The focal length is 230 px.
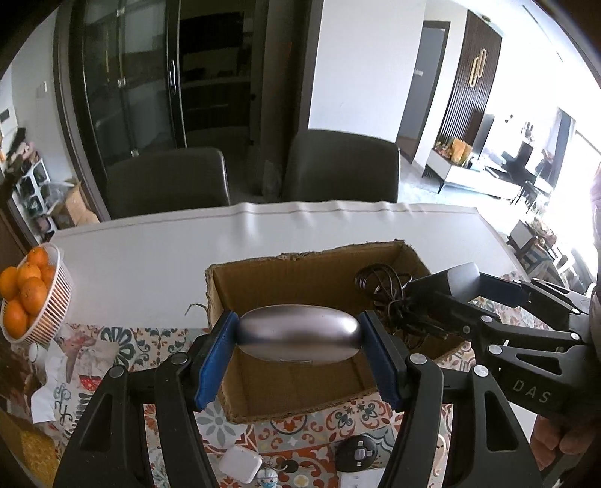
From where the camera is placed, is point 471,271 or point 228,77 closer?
point 471,271

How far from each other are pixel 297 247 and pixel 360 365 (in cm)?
25.3

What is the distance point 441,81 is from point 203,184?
2.826 meters

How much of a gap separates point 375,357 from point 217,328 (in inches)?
2.78

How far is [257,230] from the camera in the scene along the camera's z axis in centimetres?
47.6

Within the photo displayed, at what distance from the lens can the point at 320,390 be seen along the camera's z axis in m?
0.271

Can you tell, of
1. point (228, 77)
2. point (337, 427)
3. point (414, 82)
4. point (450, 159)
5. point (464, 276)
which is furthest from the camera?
point (414, 82)

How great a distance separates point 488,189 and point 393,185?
8.942 ft

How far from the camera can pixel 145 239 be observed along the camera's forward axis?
433mm

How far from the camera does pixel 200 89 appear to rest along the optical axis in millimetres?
2248

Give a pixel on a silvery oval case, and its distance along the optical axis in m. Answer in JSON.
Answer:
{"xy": [299, 332], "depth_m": 0.097}

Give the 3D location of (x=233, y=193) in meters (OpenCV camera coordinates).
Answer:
(-0.517, -0.493, 1.750)

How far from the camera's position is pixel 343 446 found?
0.210 metres

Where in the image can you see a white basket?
(56, 300)

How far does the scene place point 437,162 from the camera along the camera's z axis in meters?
2.108

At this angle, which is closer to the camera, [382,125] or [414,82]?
[382,125]

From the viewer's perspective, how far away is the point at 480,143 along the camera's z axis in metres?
2.039

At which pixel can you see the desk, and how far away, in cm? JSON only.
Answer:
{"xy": [150, 255], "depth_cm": 40.5}

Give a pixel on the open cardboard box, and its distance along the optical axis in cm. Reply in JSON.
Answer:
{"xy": [319, 285], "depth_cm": 26.9}

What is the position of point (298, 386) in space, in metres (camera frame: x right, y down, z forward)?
(0.001, 0.175, 0.272)

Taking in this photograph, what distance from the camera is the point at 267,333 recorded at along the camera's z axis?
0.098 m
